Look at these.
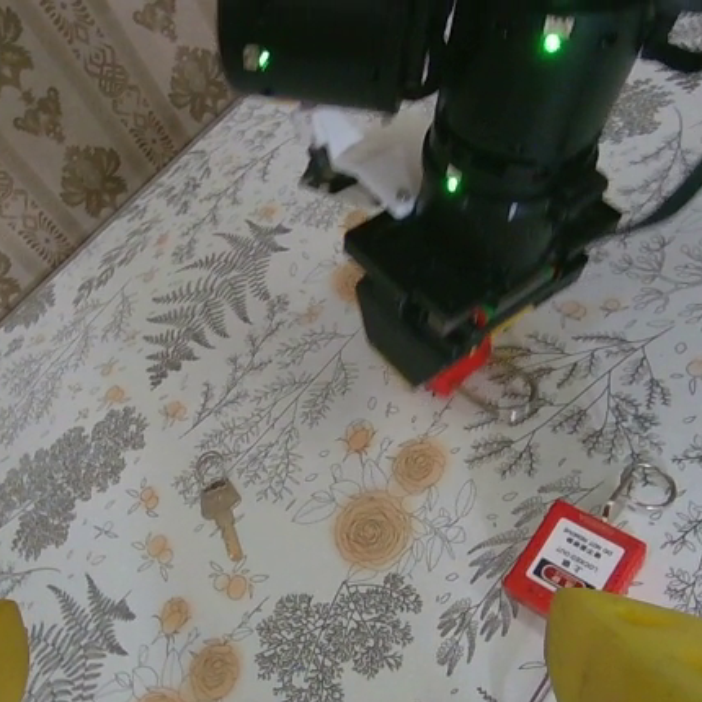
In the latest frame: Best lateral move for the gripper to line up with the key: left.
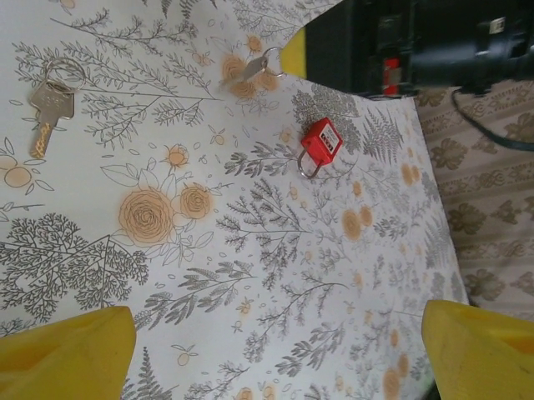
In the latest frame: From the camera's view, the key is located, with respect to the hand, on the left.
